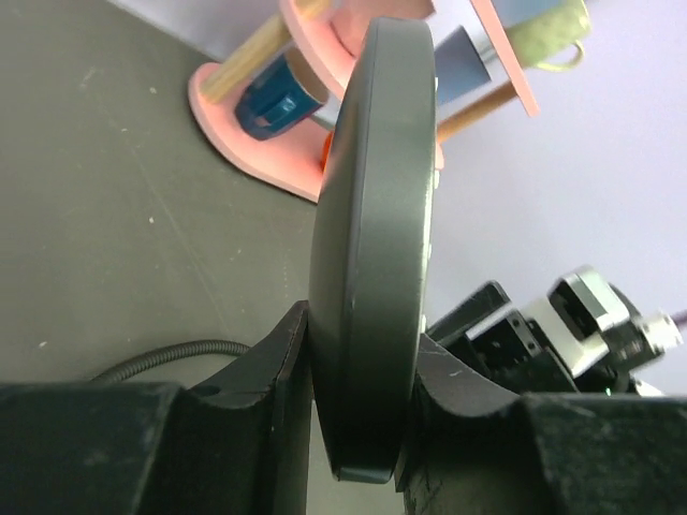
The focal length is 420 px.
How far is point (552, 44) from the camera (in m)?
0.526
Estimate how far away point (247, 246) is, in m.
0.524
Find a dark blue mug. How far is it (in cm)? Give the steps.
Pixel: (287, 91)
Edges: (259, 74), (296, 122)
Size in pixels = √((296 − 259)² + (122 − 74)²) = 61 px
Real size ≈ 7.3 cm
Distance from the camera = focal length × real size / size in pixels = 420 × 7.3 / 61 = 50.3 cm
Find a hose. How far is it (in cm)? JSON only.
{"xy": [144, 362], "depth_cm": 35.2}
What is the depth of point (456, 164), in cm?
90.5
